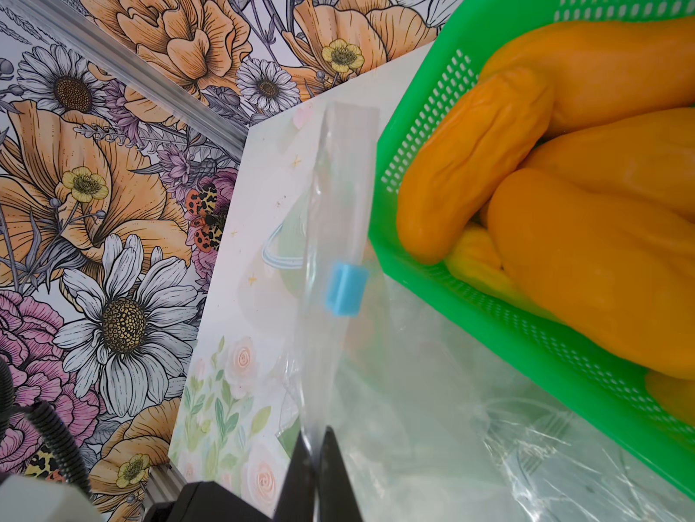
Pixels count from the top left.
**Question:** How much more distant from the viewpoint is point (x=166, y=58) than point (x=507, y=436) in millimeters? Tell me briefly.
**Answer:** It's 265 mm deeper.

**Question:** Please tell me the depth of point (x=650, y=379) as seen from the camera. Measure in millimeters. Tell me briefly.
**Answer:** I'd say 210 mm.

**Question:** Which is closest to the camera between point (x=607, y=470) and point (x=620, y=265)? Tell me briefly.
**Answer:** Point (x=620, y=265), by the look of it.

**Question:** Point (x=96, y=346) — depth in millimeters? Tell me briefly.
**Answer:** Close to 481 mm.

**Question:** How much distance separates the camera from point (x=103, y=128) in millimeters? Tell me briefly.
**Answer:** The depth is 490 mm.

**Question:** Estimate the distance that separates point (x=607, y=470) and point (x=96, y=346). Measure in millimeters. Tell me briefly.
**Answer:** Close to 692 mm.

